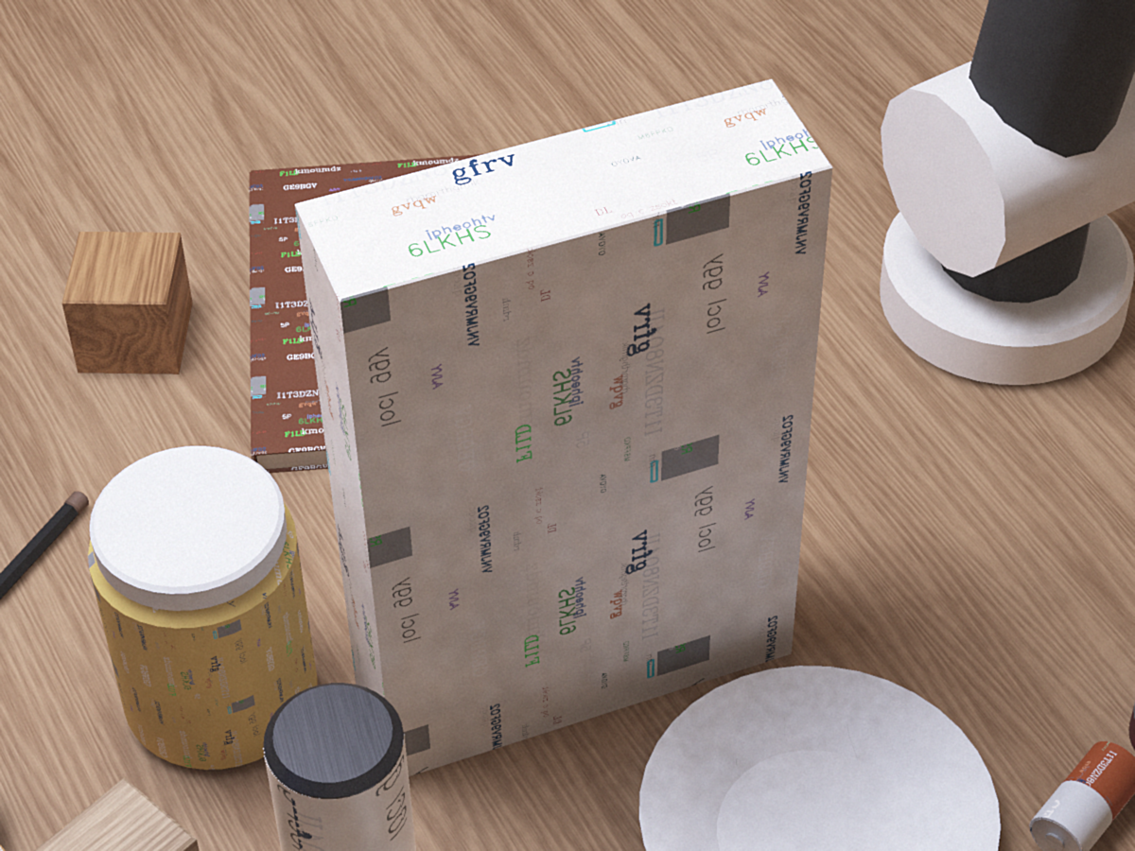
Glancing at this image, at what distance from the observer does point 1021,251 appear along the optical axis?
1182 millimetres

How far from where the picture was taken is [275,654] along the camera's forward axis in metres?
1.053

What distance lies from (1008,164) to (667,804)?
1.096ft

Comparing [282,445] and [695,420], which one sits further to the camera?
[282,445]

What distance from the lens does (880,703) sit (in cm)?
109.4

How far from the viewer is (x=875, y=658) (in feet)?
3.712

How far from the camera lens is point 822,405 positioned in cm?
123.7

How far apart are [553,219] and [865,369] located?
1.276 feet

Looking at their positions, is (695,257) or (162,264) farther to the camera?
(162,264)

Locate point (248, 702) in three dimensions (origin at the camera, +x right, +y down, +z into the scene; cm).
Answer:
(-13.5, 11.7, 106.0)

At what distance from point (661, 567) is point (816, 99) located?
0.431 meters

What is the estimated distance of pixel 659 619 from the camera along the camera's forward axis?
1.077 meters

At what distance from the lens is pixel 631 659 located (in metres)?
1.090

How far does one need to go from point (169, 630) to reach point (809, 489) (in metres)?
0.337

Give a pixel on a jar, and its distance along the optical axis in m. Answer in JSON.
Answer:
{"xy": [200, 603], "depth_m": 1.010}

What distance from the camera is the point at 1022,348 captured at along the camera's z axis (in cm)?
122.0

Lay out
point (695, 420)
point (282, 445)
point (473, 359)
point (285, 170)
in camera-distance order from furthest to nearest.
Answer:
point (285, 170) → point (282, 445) → point (695, 420) → point (473, 359)

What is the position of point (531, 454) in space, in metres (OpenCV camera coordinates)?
(-0.014, 0.011, 0.969)

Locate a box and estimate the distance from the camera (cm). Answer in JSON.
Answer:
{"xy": [571, 414], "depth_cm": 96.1}
